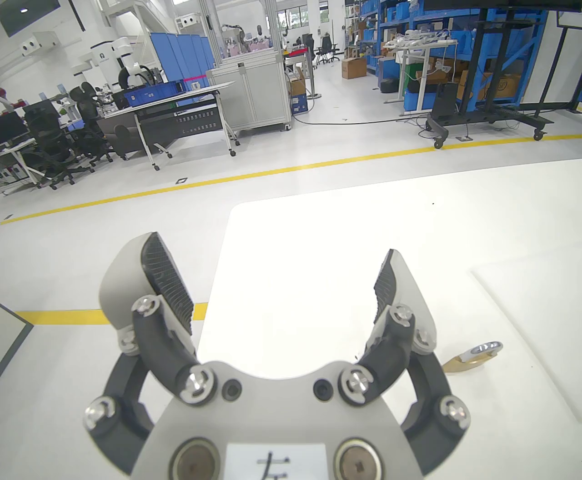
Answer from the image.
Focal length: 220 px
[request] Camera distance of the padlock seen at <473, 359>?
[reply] About 0.20 m.
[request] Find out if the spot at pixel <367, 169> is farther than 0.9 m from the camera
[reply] Yes.
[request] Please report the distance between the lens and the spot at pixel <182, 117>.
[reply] About 2.52 m.
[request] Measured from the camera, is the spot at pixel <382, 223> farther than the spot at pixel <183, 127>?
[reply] No.
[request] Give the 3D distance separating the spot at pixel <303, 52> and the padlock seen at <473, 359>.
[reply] About 5.13 m.
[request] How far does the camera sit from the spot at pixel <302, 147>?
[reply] About 2.43 m.
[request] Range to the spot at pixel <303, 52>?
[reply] About 3.85 m.
